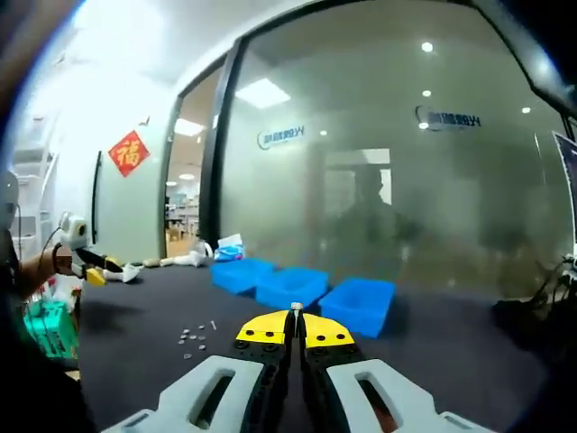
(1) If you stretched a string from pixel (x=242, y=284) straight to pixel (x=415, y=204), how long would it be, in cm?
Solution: approx. 52.7 centimetres
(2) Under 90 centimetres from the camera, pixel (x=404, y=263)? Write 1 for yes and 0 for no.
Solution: 1
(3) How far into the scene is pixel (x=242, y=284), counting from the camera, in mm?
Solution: approx. 459 millimetres
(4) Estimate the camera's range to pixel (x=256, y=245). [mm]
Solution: approx. 820 millimetres
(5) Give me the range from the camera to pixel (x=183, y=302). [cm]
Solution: approx. 35.5 centimetres
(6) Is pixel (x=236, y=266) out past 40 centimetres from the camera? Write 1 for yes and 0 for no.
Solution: 1
